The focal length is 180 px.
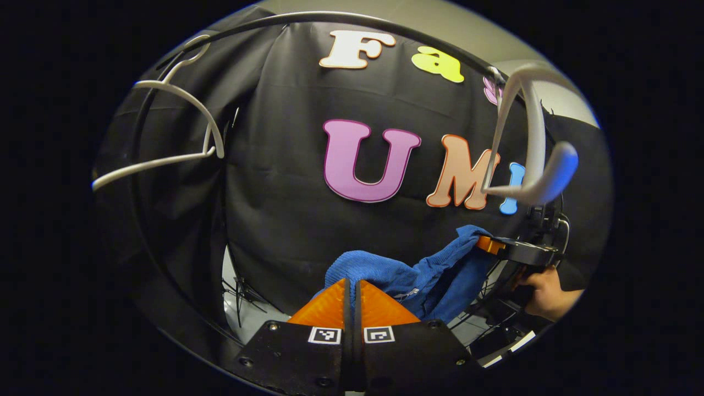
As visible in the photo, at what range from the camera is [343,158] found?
0.535 meters

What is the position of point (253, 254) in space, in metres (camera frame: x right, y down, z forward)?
(-0.400, 0.248, 0.611)

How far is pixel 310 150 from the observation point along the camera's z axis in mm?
519

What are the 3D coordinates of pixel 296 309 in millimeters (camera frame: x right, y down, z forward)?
(-313, 696, 781)

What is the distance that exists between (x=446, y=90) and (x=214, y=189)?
35.50 inches

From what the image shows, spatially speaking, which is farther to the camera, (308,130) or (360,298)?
(308,130)

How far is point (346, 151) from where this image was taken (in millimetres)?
528

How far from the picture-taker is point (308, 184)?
0.549 metres

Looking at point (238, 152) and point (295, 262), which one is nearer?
point (238, 152)

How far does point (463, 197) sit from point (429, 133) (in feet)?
0.961

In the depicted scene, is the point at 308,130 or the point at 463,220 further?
the point at 463,220

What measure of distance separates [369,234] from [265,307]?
39.23 inches

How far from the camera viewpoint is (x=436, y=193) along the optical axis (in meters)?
0.560

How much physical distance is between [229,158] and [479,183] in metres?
0.920

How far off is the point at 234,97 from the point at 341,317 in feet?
2.098

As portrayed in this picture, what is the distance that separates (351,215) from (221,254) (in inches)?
21.77

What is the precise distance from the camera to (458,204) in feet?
1.881

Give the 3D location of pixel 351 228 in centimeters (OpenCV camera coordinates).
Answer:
(0.1, 10.7, 60.0)

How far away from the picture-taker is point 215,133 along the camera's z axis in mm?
187

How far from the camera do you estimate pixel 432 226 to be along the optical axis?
0.609m

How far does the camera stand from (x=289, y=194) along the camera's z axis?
0.552 metres
